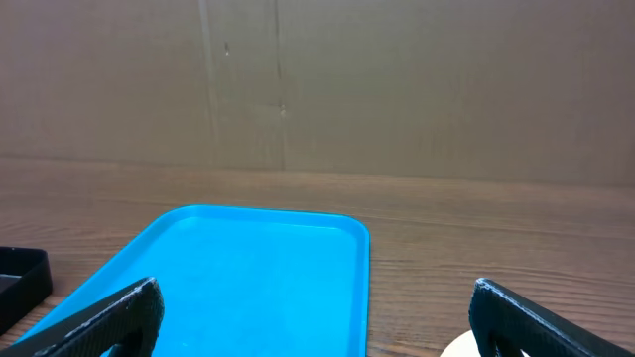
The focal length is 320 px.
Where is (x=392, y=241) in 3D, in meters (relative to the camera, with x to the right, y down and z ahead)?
(0.104, 0.086, 0.430)

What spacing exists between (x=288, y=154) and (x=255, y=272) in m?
0.308

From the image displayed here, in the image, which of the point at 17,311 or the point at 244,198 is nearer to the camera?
the point at 17,311

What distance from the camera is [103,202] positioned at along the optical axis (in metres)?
0.545

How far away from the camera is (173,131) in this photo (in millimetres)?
667

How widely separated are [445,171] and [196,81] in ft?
1.647

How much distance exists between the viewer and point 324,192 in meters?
0.562

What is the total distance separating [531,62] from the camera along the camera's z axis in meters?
0.509

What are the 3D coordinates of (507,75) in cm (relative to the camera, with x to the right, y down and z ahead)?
(31.5, -16.6, 52.2)

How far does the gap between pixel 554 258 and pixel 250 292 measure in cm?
36.6

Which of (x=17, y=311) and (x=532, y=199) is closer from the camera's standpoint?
(x=17, y=311)

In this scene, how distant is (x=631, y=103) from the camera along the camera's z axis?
1.663 feet

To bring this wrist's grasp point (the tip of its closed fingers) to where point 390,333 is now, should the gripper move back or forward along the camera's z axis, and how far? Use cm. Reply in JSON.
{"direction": "forward", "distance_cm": 20.4}

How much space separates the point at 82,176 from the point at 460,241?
0.712 m

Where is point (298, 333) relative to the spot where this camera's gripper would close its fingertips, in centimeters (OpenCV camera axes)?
(-1.5, 11.1, 20.4)

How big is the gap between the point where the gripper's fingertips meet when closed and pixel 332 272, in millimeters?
290

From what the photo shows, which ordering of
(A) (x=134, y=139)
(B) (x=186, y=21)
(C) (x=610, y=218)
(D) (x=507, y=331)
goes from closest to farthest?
(D) (x=507, y=331) → (C) (x=610, y=218) → (B) (x=186, y=21) → (A) (x=134, y=139)

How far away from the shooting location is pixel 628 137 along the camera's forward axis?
0.526 meters

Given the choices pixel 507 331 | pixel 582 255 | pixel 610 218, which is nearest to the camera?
pixel 507 331

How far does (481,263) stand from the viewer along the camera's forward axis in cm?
38.5

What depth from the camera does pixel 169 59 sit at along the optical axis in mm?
611

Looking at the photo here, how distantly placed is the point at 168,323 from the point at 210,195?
275 mm

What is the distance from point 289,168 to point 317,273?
1.028ft

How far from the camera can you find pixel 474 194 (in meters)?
0.543

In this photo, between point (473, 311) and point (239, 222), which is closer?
point (473, 311)

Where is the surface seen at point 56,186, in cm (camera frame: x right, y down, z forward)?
(-49.2, 1.8, 60.6)

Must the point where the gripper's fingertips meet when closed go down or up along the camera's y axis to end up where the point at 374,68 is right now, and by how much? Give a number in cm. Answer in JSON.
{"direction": "up", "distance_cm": 22.1}
